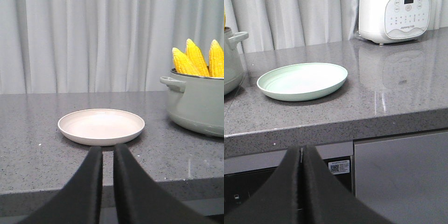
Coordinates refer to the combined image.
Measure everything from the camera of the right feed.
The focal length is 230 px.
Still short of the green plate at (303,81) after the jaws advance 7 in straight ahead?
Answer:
yes
